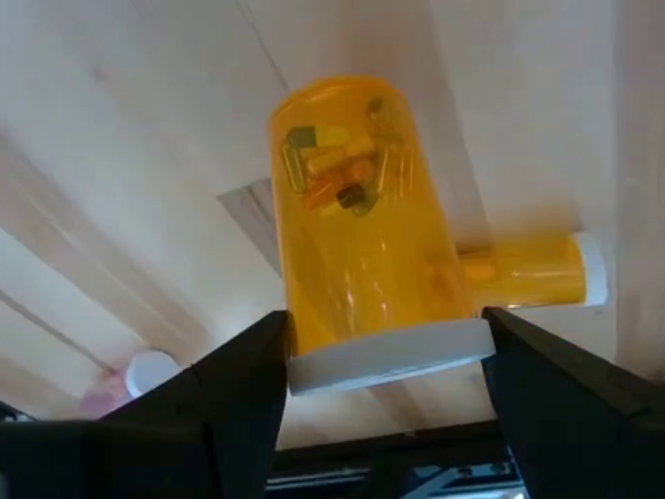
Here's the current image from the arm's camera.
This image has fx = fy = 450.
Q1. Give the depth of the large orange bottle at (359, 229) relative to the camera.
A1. It's about 9.5 centimeters away.

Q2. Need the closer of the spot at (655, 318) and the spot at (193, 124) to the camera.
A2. Should be the spot at (193, 124).

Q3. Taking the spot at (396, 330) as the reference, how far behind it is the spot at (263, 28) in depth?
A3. The spot at (263, 28) is farther by 4.0 centimeters.

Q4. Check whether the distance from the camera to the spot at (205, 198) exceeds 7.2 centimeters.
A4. Yes

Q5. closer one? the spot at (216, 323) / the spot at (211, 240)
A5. The spot at (211, 240) is closer to the camera.

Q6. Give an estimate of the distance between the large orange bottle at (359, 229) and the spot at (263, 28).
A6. About 6.4 centimeters apart.

